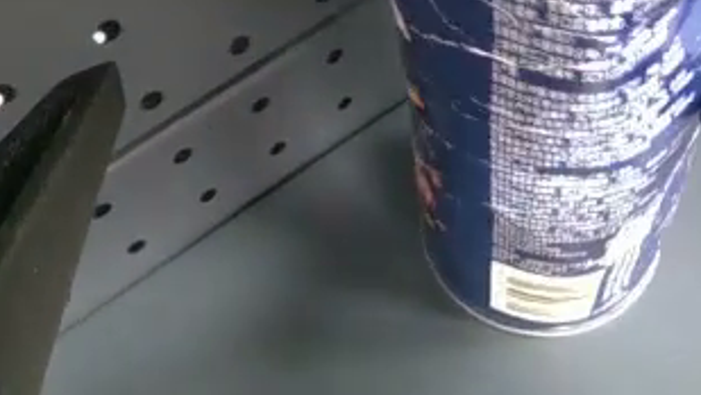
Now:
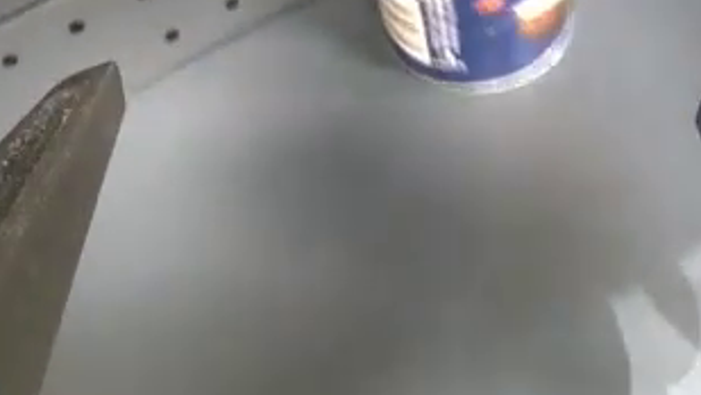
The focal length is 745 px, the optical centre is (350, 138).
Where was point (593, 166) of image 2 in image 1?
[689, 368]
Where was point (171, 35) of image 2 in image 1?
[136, 245]
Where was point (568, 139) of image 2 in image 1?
[651, 334]
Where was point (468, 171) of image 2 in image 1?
[543, 392]
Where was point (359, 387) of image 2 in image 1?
out of view
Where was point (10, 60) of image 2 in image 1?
out of view
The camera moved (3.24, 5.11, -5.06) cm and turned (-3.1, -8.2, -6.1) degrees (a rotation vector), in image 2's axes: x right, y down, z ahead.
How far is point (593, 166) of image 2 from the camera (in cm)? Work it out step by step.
In image 1: (689, 368)
Lens distortion: small
With the camera's turn undone = (689, 368) rotated by (3.1, 8.2, 6.1) degrees = (793, 383)
Parallax in y = 383 - 166 = 217 px
Pixels from centre = 383 - 138 = 245 px
Depth = (focal length * move down - pixels from centre * move ahead) / parallax = (745 * 5.11 - 245 * (-5.06)) / 217 = (3806.95 - (-1239.7)) / 217 = 5046.65 / 217 = 23.3 cm
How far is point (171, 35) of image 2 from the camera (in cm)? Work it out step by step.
In image 1: (136, 245)
Lens distortion: small
With the camera's turn undone = (136, 245) rotated by (3.1, 8.2, 6.1) degrees = (241, 185)
Parallax in y = 185 - 35 = 150 px
Pixels from centre = 185 - 138 = 47 px
Depth = (focal length * move down - pixels from centre * move ahead) / parallax = (745 * 5.11 - 47 * (-5.06)) / 150 = (3806.95 - (-237.82)) / 150 = 4044.77 / 150 = 27.0 cm
